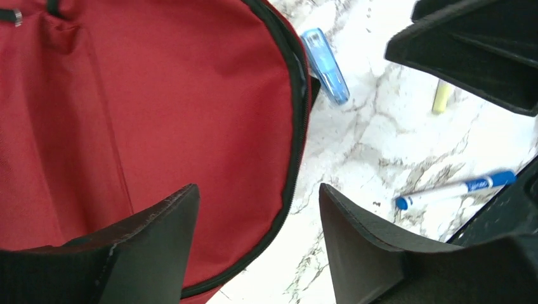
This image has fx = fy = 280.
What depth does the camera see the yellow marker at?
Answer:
31.4 centimetres
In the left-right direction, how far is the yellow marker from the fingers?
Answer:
right by 20.7 centimetres
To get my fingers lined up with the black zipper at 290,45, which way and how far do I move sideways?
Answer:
right by 2.4 centimetres
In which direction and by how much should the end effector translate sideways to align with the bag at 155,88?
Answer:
left by 10.2 centimetres
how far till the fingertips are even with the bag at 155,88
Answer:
13.5 centimetres
